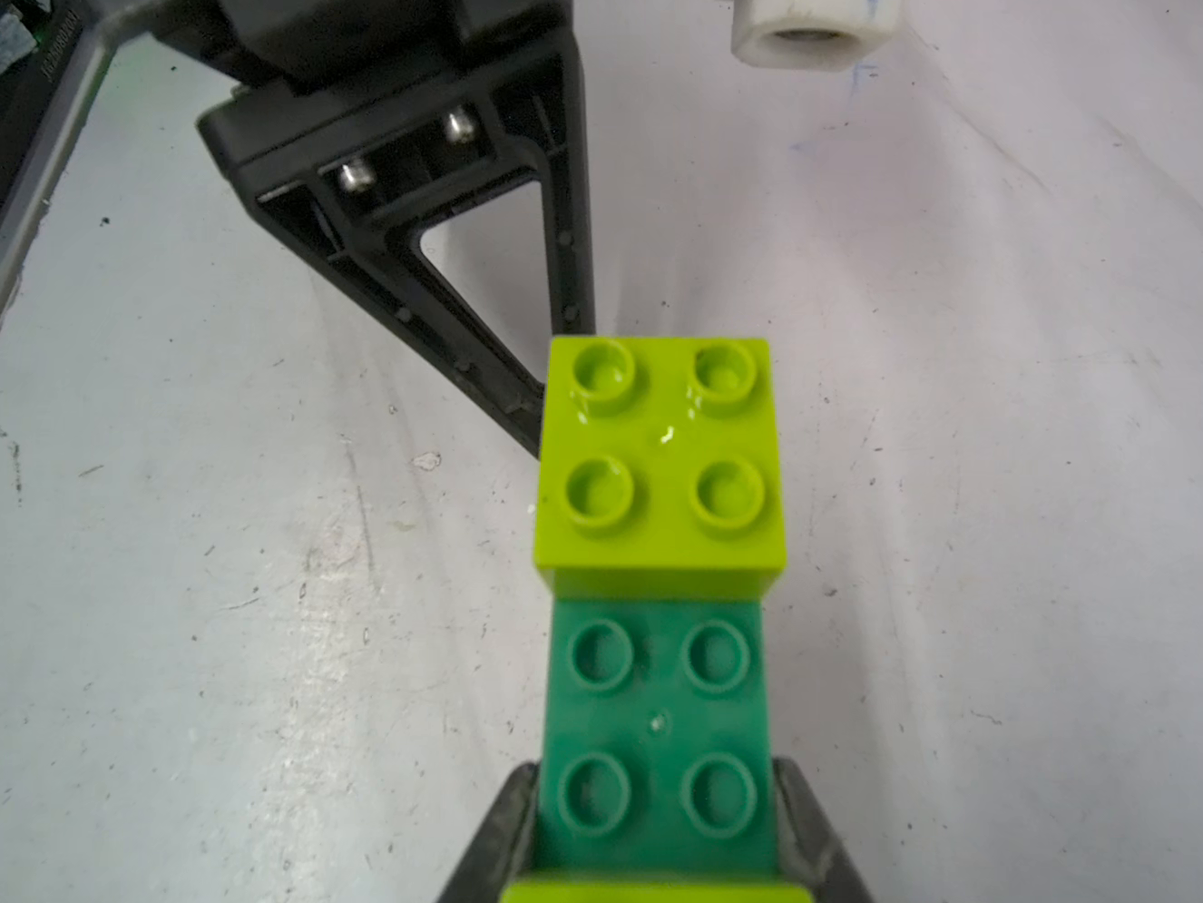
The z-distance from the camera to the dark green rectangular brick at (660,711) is 7.7 cm.
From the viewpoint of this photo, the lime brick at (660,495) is 7.7 cm away.
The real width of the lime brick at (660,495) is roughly 3.1 cm.
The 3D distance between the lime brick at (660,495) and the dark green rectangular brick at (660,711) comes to 2.5 cm.
